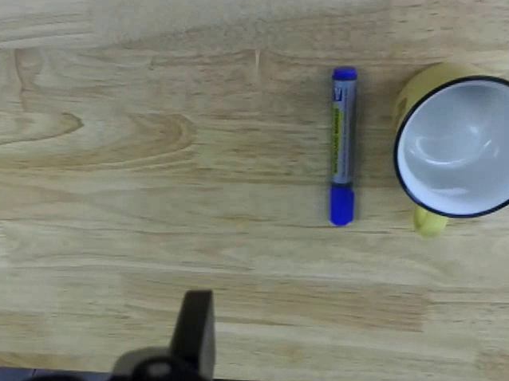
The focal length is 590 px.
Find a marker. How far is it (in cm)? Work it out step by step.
Pixel: (342, 146)
Edge pixels: (341, 226), (344, 67)
Size in the image = √((344 − 341)² + (226 − 67)²) = 159 px
True size ≈ 12.9 cm
Depth = focal length × true size ÷ size in the image = 590 × 12.9 ÷ 159 = 47.9 cm
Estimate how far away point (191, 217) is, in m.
0.518
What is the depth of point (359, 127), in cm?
46.7
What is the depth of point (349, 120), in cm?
44.7
